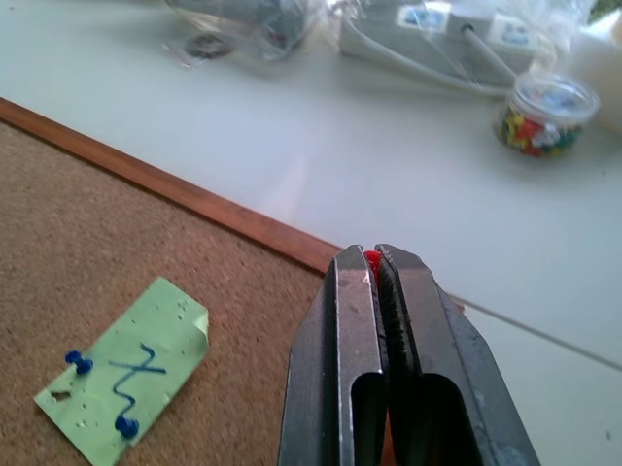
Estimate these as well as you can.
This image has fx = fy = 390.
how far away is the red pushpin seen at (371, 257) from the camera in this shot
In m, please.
0.087 m.
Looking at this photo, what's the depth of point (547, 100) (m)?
0.270 m.
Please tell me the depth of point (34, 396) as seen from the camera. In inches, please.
6.8 in.
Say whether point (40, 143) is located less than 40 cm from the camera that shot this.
Yes.
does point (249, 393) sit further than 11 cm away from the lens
Yes.
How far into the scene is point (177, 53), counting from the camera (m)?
0.371 m.
